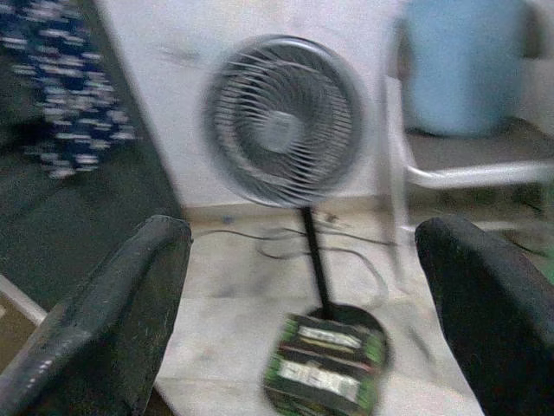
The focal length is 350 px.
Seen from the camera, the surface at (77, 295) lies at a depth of 6.3 centimeters.
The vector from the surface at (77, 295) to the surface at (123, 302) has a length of 0.8 centimeters.
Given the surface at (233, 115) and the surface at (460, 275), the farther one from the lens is the surface at (233, 115).
